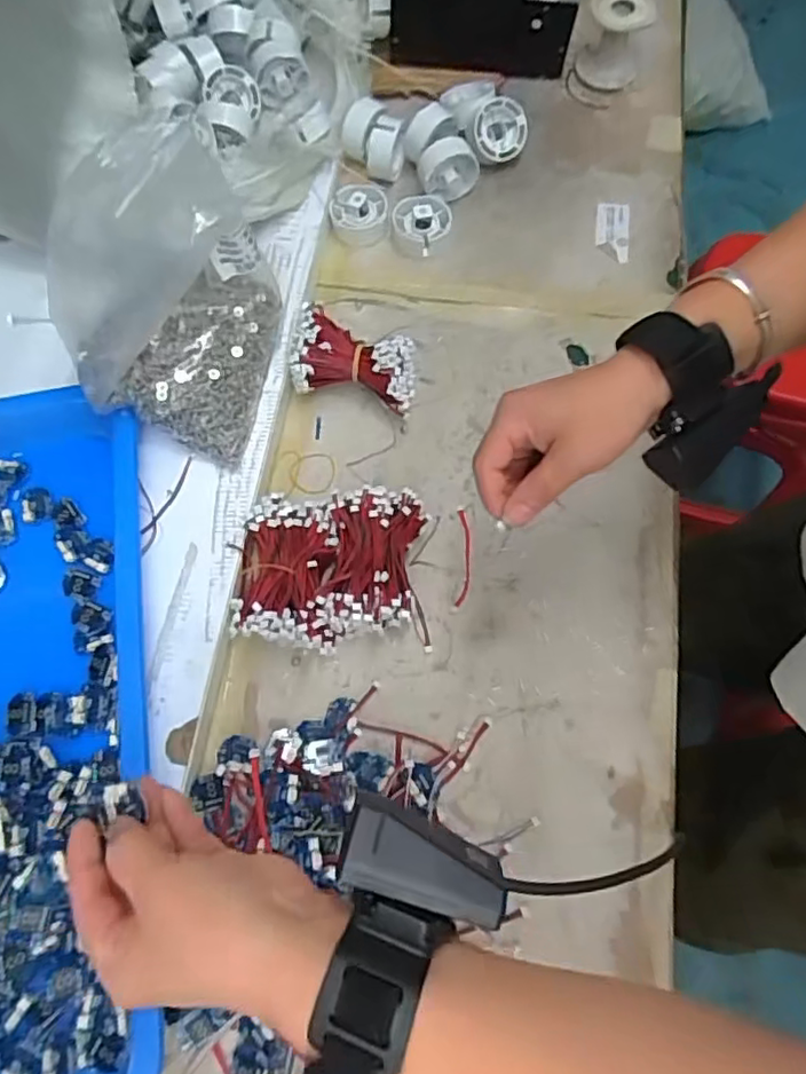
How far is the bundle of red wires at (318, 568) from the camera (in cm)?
49.5
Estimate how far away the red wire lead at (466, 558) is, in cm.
52.2
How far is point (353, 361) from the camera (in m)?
0.53
